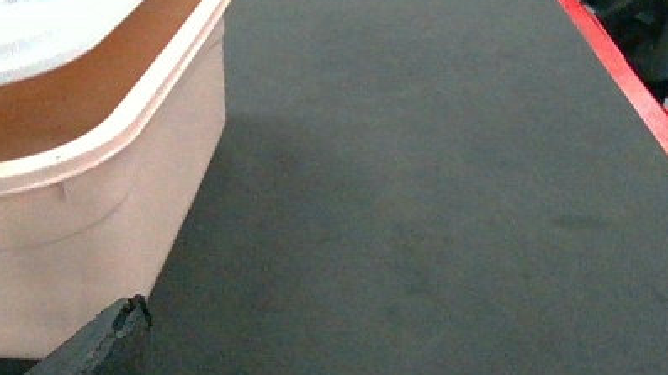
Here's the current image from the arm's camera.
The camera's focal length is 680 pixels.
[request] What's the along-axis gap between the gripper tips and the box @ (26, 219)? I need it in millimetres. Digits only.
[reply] 163
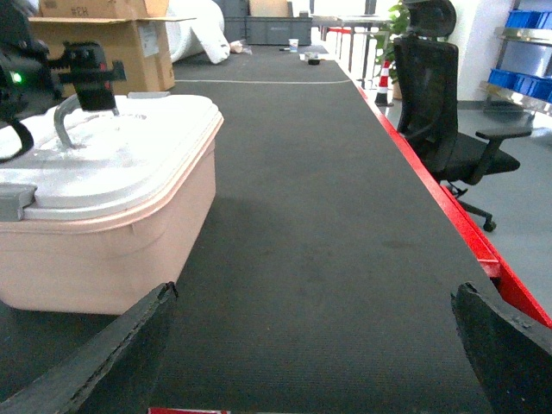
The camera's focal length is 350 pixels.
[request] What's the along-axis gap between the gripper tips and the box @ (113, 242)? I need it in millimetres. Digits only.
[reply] 163
